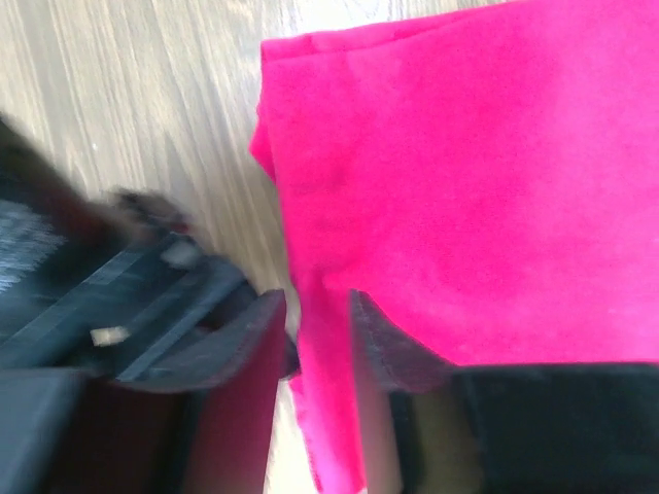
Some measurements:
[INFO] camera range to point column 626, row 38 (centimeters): 16.7
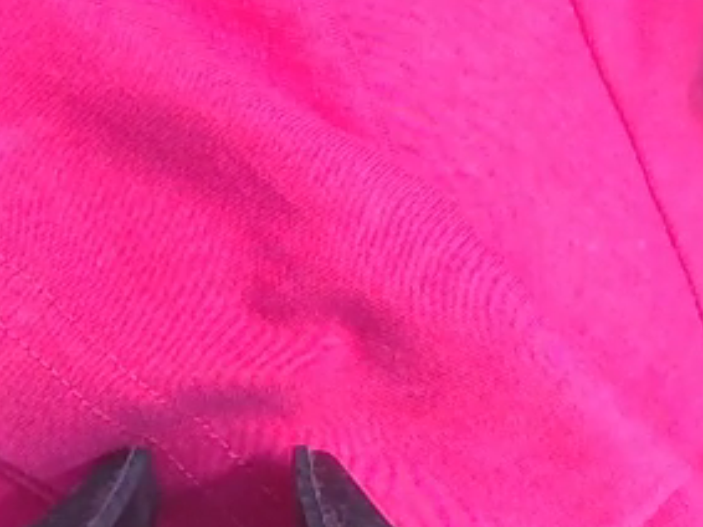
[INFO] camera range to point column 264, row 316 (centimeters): 15.8
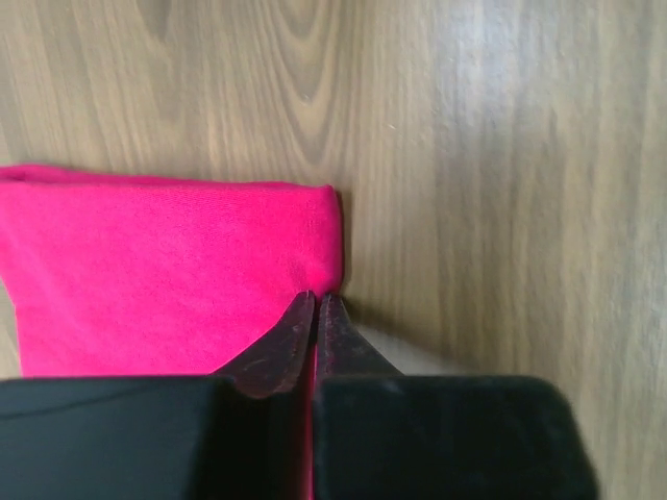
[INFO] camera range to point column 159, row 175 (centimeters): 18.4
